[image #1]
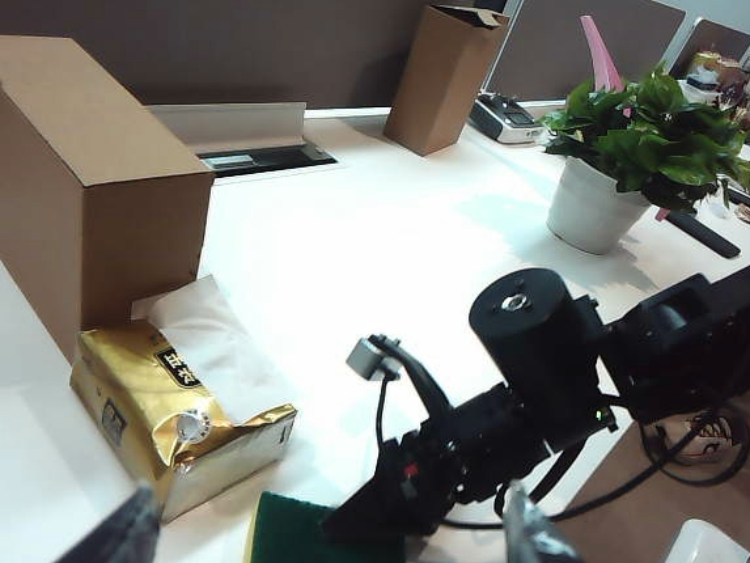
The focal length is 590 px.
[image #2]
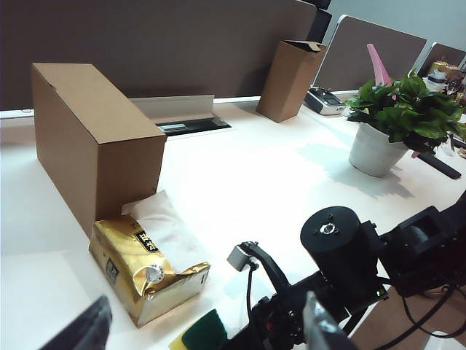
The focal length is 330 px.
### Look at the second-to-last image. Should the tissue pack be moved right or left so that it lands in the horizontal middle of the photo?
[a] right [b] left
[a]

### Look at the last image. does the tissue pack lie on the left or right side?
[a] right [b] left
[b]

